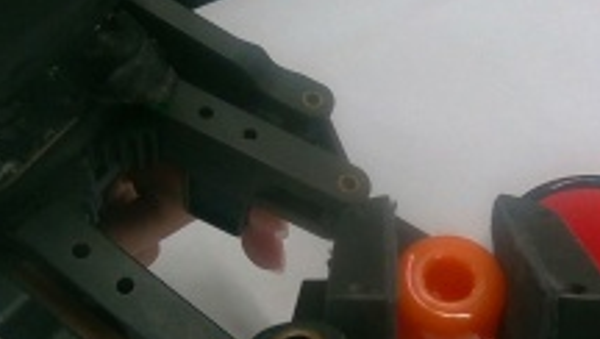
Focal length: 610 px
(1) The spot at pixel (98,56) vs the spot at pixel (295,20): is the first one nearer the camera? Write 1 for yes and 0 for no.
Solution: 1
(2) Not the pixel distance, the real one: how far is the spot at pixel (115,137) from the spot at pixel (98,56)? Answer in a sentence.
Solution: The actual distance between the spot at pixel (115,137) and the spot at pixel (98,56) is close to 1.7 cm.
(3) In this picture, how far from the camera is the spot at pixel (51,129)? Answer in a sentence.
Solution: Along the camera's viewing axis, the spot at pixel (51,129) is 11.8 cm out.
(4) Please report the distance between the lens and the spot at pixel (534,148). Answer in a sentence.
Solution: The depth at the spot at pixel (534,148) is 26.5 cm.
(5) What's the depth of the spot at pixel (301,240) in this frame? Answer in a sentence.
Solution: The camera's distance to the spot at pixel (301,240) comes out to 26.1 cm.
